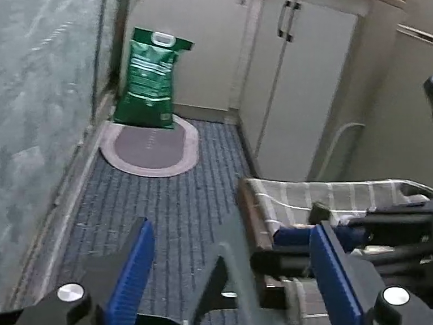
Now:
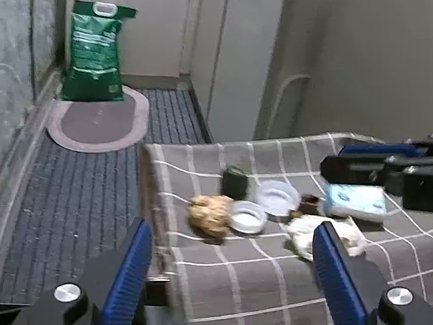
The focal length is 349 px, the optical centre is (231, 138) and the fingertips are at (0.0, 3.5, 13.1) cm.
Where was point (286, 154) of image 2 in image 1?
[356, 194]
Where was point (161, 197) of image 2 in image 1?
[268, 224]
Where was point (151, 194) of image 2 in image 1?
[257, 220]
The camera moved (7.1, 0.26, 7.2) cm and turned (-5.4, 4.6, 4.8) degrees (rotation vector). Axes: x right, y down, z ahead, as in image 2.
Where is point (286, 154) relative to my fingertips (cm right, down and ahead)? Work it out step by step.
Same point in image 1: (356, 194)
Lens distortion: too large to triangulate
Depth by eye: about 36.8 cm
Right of the camera: about 5.9 cm
Down from the camera: about 1.8 cm
Offset = (right, down, depth) - fingertips = (5.9, 1.8, 36.8) - (0.0, 3.5, 13.1) = (5.9, -1.7, 23.7) cm
Would the fingertips close on that exact spot? no
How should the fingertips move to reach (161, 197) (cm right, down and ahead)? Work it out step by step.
Same point in image 1: (268, 224)
Lens distortion: small
With the camera's turn undone = (268, 224) rotated by (5.4, -4.6, -4.8) degrees = (245, 187)
Disparity in x = 245 - 161 = 84 px
Pixels from centre = 245 - 231 = 14 px
Depth = (focal length * move right - pixels from centre * move ahead) / disparity = (349 * 7.1 - 14 * 7.2) / 84 = (2477.9 - 100.8) / 84 = 2377.1 / 84 = 28.3 cm
Right of the camera: about -5.8 cm
Down from the camera: about 5.0 cm
Offset = (right, down, depth) - fingertips = (-5.8, 5.0, 28.3) - (0.0, 3.5, 13.1) = (-5.8, 1.5, 15.2) cm
Would the fingertips close on that exact spot? no
